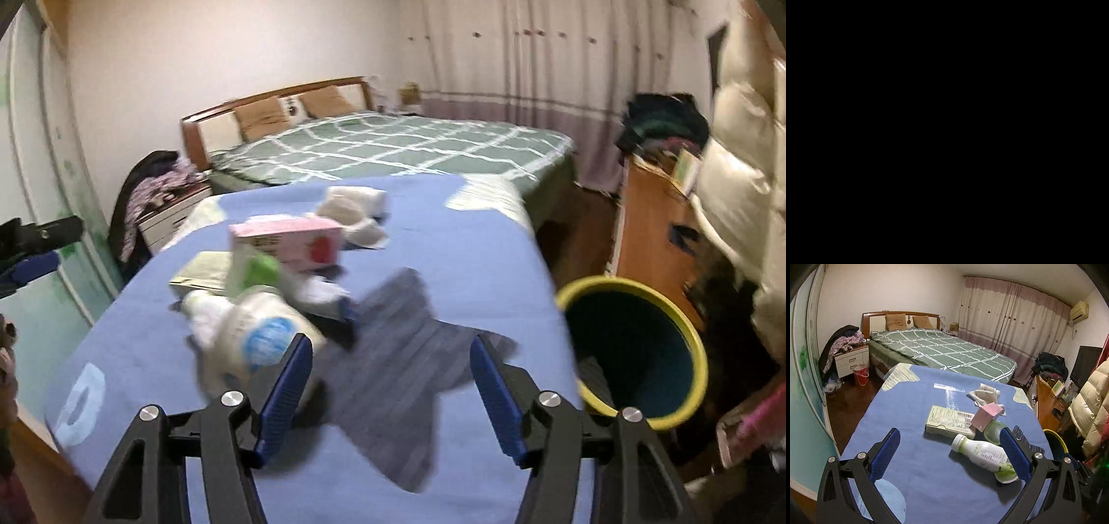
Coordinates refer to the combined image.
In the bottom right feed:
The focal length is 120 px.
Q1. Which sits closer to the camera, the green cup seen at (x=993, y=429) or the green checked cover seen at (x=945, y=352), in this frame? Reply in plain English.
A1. The nearer to the camera, of the green cup seen at (x=993, y=429) and the green checked cover seen at (x=945, y=352), is the green cup.

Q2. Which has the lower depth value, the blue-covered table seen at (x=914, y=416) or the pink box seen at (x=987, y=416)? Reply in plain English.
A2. Measured from the camera, the closer of the blue-covered table seen at (x=914, y=416) and the pink box seen at (x=987, y=416) is the pink box.

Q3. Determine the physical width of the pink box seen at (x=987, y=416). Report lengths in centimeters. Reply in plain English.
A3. Edge to edge, the pink box seen at (x=987, y=416) spans 4.2 centimeters.

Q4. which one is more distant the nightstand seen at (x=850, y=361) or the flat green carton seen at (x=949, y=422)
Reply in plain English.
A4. Of the nightstand seen at (x=850, y=361) and the flat green carton seen at (x=949, y=422), the one sitting further away is the nightstand.

